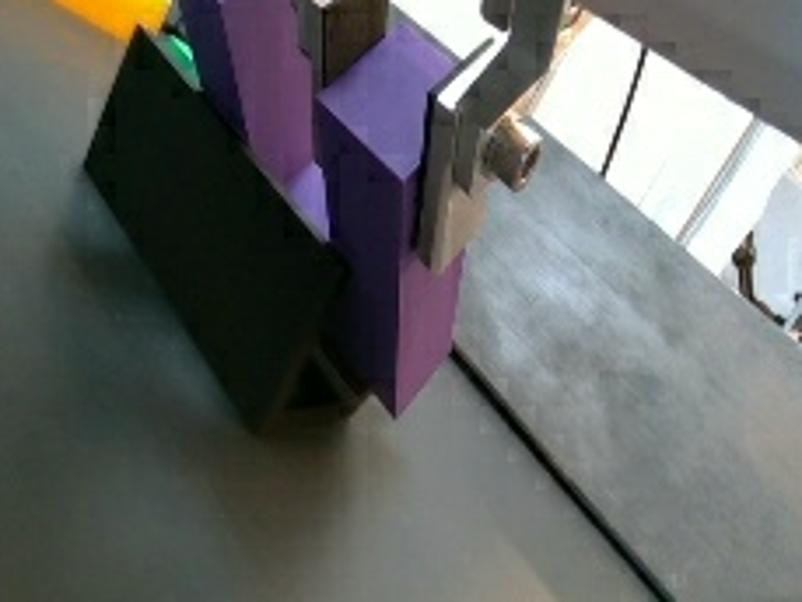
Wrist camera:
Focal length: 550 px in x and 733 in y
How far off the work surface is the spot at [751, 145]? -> roughly 239 mm
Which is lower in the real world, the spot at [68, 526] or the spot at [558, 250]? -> the spot at [68, 526]
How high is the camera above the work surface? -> roughly 85 mm
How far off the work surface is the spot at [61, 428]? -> roughly 0 mm
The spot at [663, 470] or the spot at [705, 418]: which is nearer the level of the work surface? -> the spot at [663, 470]
